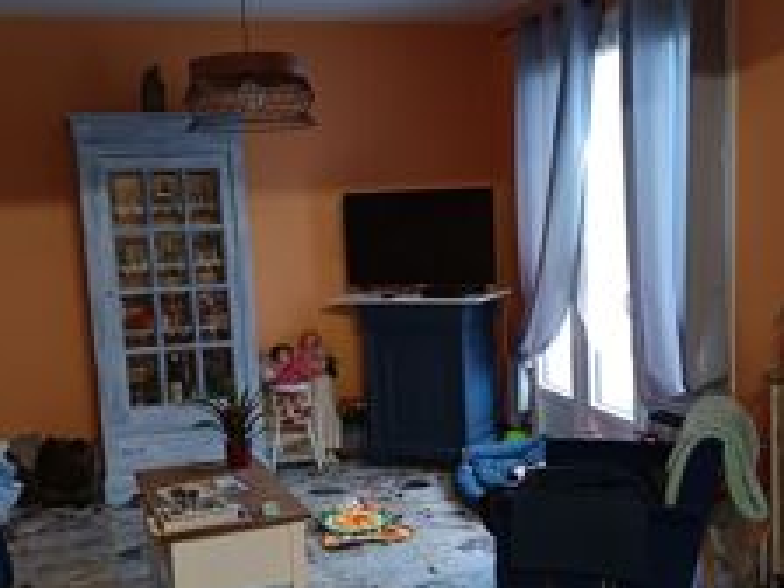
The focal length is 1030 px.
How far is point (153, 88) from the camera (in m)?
5.353
